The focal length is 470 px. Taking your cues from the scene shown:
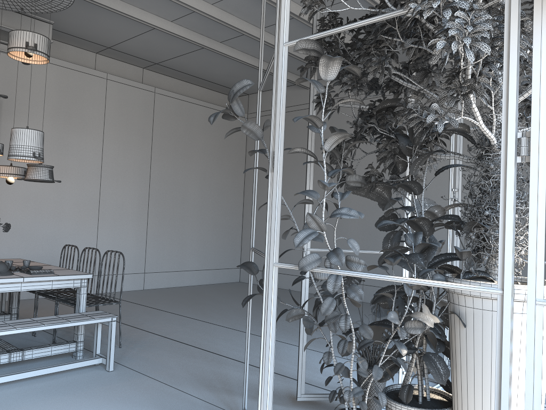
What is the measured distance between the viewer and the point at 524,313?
2.31 meters

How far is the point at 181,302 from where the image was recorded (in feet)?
25.4

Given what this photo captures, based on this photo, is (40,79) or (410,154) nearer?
(410,154)

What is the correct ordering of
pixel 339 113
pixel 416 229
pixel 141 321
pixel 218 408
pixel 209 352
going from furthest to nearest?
pixel 339 113
pixel 141 321
pixel 209 352
pixel 218 408
pixel 416 229

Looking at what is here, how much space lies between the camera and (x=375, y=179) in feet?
9.58

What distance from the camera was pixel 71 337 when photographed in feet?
17.0

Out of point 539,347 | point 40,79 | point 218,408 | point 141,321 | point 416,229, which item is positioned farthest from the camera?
point 40,79

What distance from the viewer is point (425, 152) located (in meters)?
2.89

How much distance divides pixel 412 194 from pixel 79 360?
309cm

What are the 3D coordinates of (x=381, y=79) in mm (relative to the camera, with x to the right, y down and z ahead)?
(577, -664, 2512)

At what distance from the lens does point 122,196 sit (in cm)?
859

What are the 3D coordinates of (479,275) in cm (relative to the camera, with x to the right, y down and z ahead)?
(109, 37, 248)

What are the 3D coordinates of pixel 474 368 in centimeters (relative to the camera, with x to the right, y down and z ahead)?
(102, 83, 240)

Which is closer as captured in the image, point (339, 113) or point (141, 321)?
point (141, 321)

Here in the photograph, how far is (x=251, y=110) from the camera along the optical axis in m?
10.9

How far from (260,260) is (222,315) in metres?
3.65

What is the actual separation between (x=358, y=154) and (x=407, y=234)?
6657mm

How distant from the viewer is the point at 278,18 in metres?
2.48

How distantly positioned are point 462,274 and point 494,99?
3.14ft

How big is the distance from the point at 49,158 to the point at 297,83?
6.59 metres

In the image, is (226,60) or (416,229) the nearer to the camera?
(416,229)

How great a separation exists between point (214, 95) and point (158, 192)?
2.93m

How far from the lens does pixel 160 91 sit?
9.18 m
